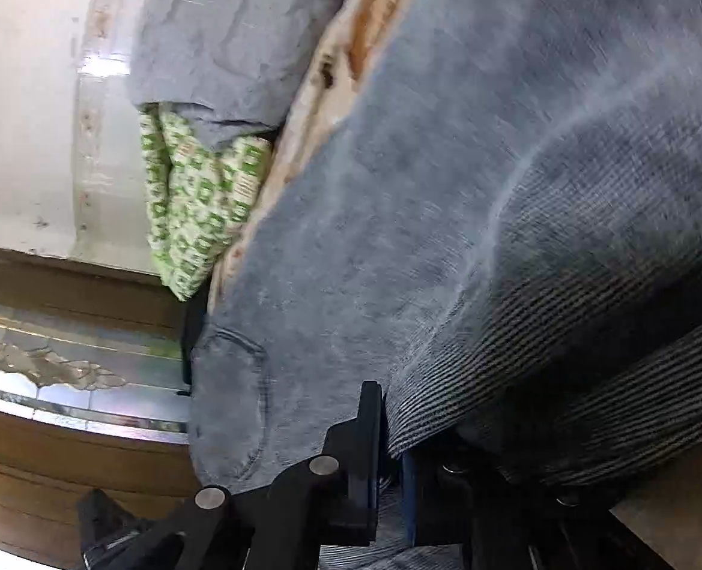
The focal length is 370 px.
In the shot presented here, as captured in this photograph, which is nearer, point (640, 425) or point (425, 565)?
point (640, 425)

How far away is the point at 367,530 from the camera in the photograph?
6.5 cm

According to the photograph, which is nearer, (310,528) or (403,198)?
(310,528)

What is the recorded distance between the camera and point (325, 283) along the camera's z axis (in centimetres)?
17.8

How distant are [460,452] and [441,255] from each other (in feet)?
0.21

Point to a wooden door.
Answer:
[17,357]

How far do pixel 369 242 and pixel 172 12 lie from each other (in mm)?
585

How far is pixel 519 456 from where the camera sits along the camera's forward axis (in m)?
0.07

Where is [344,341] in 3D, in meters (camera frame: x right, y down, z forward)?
(-0.003, 0.025, 0.165)

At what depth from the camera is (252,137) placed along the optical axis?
0.55 metres

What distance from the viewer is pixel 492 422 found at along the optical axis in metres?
0.08

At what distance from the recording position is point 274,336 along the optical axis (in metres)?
0.22

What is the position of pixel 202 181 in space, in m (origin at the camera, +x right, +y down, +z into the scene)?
(-0.256, -0.177, 0.583)

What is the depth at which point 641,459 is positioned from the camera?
0.183 feet

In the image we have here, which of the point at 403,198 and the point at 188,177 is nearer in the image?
the point at 403,198

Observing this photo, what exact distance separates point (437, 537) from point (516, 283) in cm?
5.5

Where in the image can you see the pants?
(556, 183)

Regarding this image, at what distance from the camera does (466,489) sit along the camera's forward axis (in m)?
0.07
